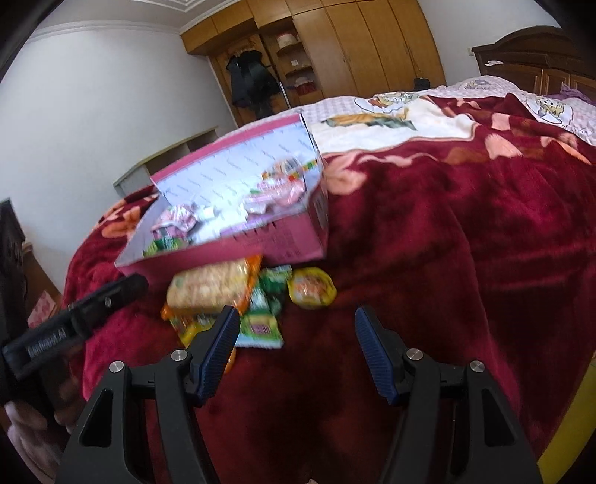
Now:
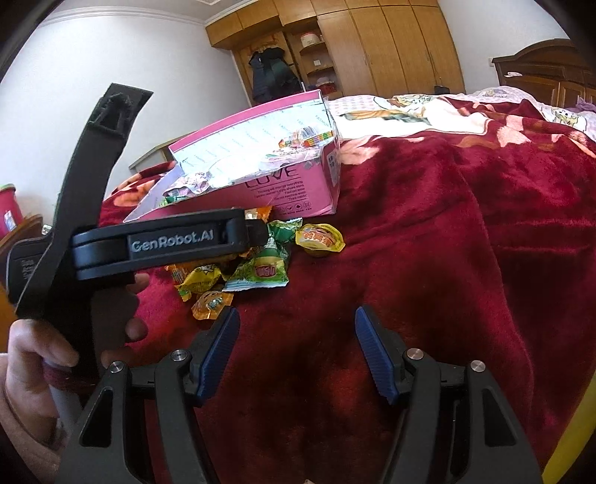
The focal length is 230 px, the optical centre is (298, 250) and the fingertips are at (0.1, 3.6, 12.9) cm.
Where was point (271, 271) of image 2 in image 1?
[265, 328]
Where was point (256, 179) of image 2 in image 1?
[244, 233]
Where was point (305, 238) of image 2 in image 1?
[298, 292]
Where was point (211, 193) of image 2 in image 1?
[200, 247]
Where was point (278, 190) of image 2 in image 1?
[266, 240]
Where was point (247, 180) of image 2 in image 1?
[235, 232]
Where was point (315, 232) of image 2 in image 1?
[307, 283]
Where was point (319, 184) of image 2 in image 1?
[307, 232]
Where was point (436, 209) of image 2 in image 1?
[426, 257]
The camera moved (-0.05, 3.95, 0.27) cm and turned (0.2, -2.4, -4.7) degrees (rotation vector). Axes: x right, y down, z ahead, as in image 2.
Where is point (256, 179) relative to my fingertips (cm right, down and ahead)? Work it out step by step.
Same point in image 1: (244, 233)
Lens distortion: small
Corrected for the turn = (244, 233) rotated by (-0.2, 2.4, 4.7) degrees = (256, 230)
Parallax in y = 230 - 179 = 51 px
Pixels from centre = 230 - 250 = -20 px
Depth = (focal length * move down - pixels from centre * move ahead) / parallax = (230 * 3.95 - (-20) * 0.27) / 51 = (908.5 - (-5.4)) / 51 = 913.9 / 51 = 17.9 cm
Right of the camera: about -3.4 cm
Down from the camera: about -5.8 cm
From the fingertips = (right, down, depth) - fingertips = (-3.4, -5.8, 17.9) - (0.1, 3.6, 12.9) = (-3.5, -9.4, 5.0) cm
Would the fingertips close on that exact spot? no
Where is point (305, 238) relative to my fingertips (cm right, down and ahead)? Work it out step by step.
Same point in image 1: (298, 292)
Lens distortion: small
Corrected for the turn = (298, 292) rotated by (-0.2, 2.4, 4.7) degrees = (304, 293)
Parallax in y = 293 - 238 = 55 px
Pixels from centre = 293 - 250 = 43 px
Depth = (focal length * move down - pixels from centre * move ahead) / parallax = (230 * 3.95 - 43 * 0.27) / 55 = (908.5 - 11.61) / 55 = 896.89 / 55 = 16.3 cm
Right of the camera = (x - centre x) * depth / focal length = (305 - 298) * 16.3 / 230 = 0.5 cm
Down from the camera = (y - centre y) * depth / focal length = (238 - 250) * 16.3 / 230 = -0.9 cm
From the fingertips = (right, down, depth) - fingertips = (0.5, -0.9, 16.3) - (0.1, 3.6, 12.9) = (0.4, -4.5, 3.4) cm
Would the fingertips close on that exact spot? no
